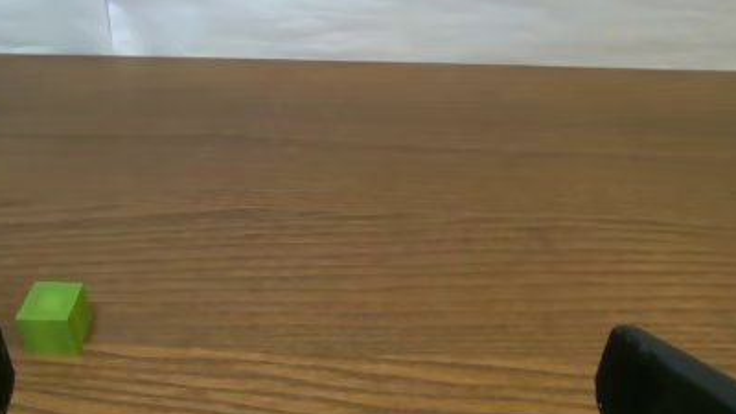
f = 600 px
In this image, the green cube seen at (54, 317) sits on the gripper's left.
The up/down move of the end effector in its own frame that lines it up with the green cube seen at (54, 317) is 12.9 centimetres down.
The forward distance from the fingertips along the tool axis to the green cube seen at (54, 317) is 15.1 centimetres.
